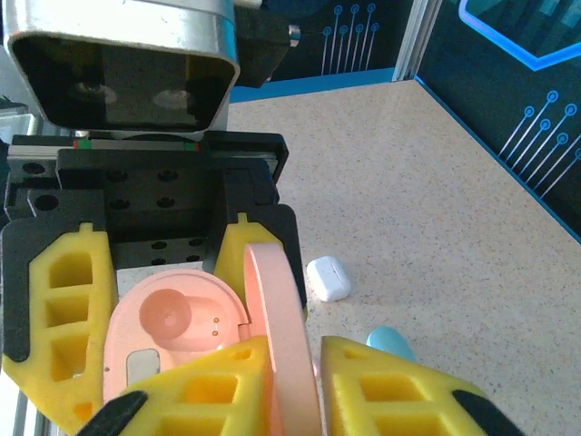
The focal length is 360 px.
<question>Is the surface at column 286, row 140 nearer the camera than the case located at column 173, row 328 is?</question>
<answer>No</answer>
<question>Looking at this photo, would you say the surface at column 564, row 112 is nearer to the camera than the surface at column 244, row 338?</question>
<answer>No</answer>
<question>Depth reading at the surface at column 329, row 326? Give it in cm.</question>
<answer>Roughly 42.1 cm.</answer>
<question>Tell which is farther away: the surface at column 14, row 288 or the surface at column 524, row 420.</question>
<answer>The surface at column 524, row 420 is the more distant one.</answer>
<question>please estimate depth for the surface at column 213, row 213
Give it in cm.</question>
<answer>I'd estimate 14.6 cm.</answer>
